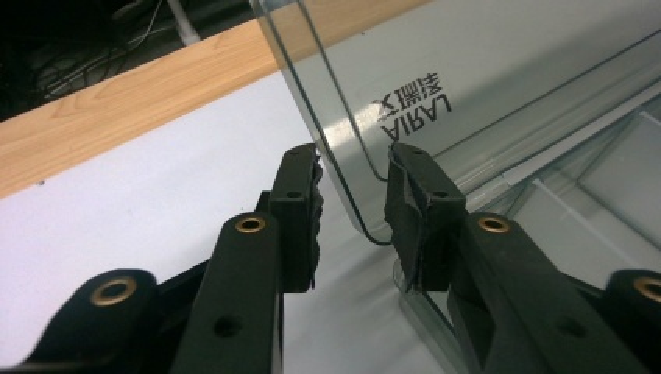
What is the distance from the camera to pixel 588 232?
9.2 cm

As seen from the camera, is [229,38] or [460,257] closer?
[460,257]

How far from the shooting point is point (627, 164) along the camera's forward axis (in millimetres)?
120

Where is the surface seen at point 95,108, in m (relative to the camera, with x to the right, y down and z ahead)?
(-0.163, -0.055, 0.233)

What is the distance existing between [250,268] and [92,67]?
1688 millimetres

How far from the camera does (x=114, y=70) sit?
1342 millimetres

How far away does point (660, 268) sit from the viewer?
0.406 feet

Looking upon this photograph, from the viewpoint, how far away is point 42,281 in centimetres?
14.3

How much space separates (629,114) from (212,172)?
167 mm

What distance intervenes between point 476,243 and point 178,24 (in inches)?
62.13

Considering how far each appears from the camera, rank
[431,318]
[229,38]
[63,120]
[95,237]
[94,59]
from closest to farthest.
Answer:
[431,318] → [95,237] → [63,120] → [229,38] → [94,59]

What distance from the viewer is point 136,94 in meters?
0.237

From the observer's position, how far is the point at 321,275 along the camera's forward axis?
0.440 ft

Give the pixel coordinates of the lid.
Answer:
[482, 70]

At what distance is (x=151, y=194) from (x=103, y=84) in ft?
0.458

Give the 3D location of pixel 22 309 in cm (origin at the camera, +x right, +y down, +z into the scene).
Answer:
(-12.5, 5.0, 13.7)

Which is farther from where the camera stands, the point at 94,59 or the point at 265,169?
the point at 94,59

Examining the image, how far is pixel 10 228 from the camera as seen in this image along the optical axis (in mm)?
160
